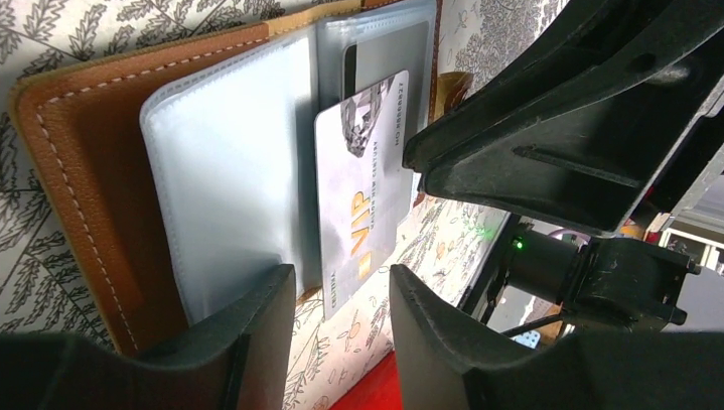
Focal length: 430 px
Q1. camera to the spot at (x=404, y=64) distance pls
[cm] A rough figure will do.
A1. 16 centimetres.

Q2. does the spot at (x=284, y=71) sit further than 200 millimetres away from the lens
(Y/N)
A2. N.

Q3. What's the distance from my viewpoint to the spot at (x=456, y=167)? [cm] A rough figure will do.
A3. 16 centimetres.

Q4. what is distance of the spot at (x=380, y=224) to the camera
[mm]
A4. 182 millimetres.

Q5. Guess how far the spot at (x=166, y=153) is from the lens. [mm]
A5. 88 millimetres.

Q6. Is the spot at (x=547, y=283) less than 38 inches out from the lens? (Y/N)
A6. Y.

